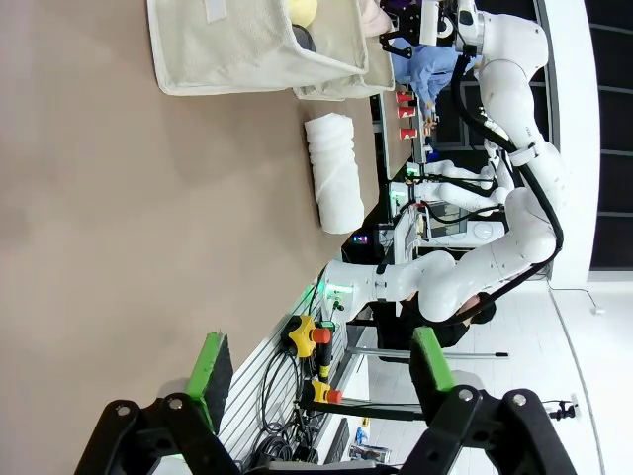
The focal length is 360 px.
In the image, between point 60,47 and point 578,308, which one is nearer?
point 60,47

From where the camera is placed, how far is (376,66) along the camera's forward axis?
0.738 meters

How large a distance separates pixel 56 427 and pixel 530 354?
141.01 inches

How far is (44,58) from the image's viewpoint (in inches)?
6.91

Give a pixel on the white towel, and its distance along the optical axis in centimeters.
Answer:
[333,176], 59.6 centimeters

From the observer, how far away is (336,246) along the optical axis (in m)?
0.752

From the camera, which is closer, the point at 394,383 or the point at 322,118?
the point at 322,118

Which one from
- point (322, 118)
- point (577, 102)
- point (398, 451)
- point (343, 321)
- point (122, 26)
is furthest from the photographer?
point (577, 102)

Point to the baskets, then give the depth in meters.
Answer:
(247, 54), 0.259 meters

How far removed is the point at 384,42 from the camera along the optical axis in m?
0.589

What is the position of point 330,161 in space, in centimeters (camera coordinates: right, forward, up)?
(2.6, 58.8, 13.6)

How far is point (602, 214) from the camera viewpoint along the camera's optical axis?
10.365ft

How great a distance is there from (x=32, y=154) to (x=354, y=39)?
1.457ft

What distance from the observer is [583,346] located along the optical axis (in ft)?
8.724

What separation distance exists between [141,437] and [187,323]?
0.841 feet

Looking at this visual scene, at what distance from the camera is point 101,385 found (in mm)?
231

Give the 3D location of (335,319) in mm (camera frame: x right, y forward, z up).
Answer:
(62, 1075, -231)

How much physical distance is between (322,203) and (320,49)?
261 millimetres

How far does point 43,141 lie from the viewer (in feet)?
0.615
